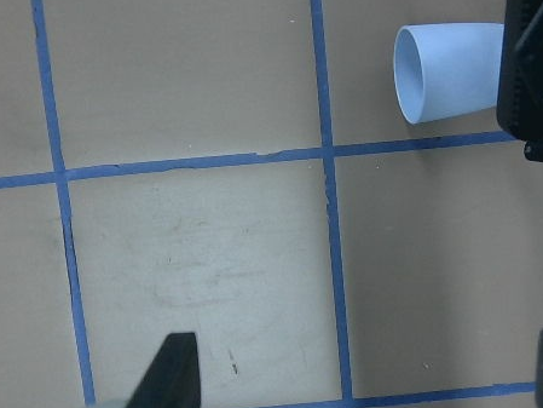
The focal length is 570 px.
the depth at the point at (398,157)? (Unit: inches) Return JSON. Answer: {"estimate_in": 19.6}
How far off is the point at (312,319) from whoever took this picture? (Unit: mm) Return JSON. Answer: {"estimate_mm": 522}
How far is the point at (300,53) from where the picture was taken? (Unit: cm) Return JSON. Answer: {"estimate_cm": 49.6}
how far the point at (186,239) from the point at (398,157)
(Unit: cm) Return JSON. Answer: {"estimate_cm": 20.5}
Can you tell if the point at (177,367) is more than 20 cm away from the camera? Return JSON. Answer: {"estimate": false}
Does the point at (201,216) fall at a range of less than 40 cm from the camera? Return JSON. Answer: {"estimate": false}
